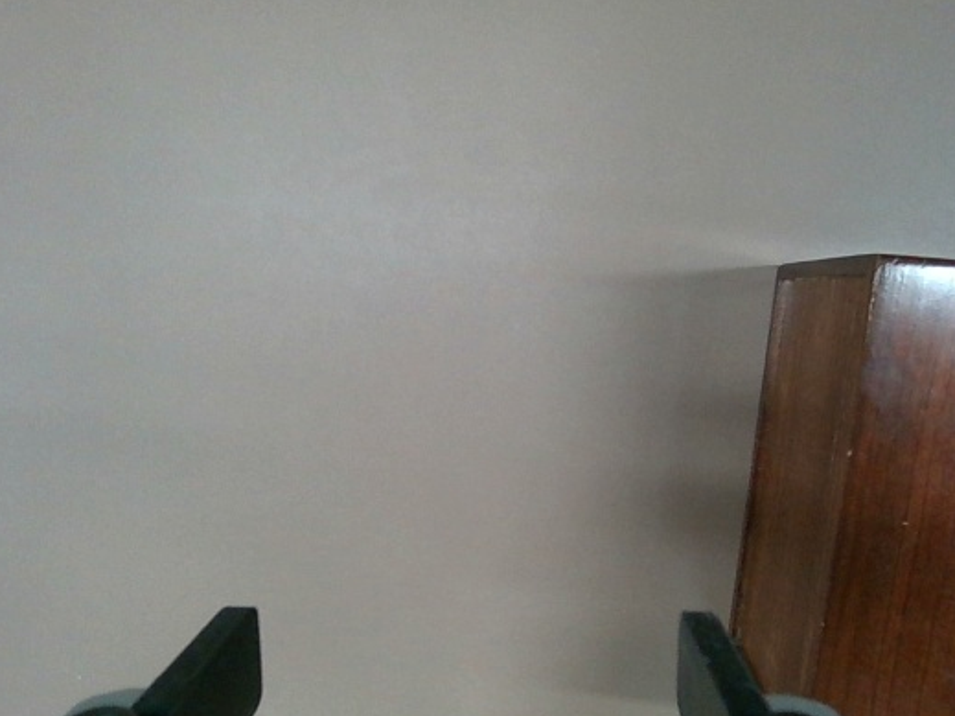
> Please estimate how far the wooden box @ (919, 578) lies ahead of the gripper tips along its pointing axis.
9.5 in ahead.
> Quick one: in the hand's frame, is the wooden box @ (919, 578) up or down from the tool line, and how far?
Move the gripper 2.9 in down.
